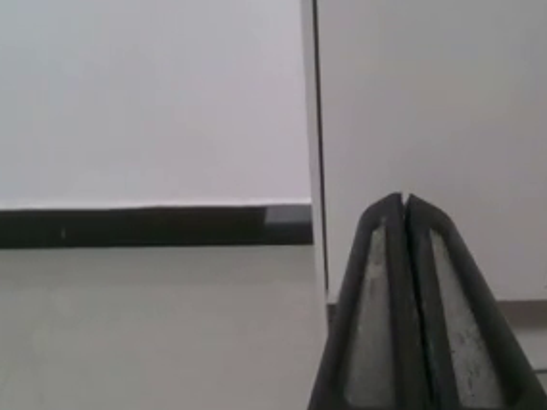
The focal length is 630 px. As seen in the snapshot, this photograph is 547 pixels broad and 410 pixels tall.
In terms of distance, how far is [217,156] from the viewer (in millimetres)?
827

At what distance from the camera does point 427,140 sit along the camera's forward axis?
51.5 centimetres

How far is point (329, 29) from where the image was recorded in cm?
46.5

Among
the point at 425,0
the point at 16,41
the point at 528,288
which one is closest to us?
the point at 425,0

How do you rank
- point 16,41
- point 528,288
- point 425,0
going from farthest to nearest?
point 16,41, point 528,288, point 425,0

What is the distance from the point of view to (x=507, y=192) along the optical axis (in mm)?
542

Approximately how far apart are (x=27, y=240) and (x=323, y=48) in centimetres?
59.8

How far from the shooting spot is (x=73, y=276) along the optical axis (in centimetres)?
87.0

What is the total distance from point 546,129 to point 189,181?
48.8 cm

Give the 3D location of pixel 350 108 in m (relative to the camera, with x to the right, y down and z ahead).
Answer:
(0.063, -0.078, 0.502)

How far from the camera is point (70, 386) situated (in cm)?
74.3

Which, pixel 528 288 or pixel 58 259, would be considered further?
pixel 58 259

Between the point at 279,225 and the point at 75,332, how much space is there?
0.294 metres

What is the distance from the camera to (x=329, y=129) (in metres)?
0.513

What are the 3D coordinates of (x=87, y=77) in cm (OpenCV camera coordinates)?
(-21.8, -15.1, 78.0)

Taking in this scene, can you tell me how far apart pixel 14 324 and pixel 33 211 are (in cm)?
15.6

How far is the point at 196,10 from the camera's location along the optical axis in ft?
2.378

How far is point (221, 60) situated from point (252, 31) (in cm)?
5.2

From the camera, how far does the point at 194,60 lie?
0.758 m

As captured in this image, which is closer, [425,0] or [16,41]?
[425,0]

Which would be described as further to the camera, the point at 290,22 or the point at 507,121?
the point at 290,22

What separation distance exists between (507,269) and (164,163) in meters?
0.461

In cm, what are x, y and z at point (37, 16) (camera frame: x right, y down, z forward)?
(-26.1, -21.1, 74.4)
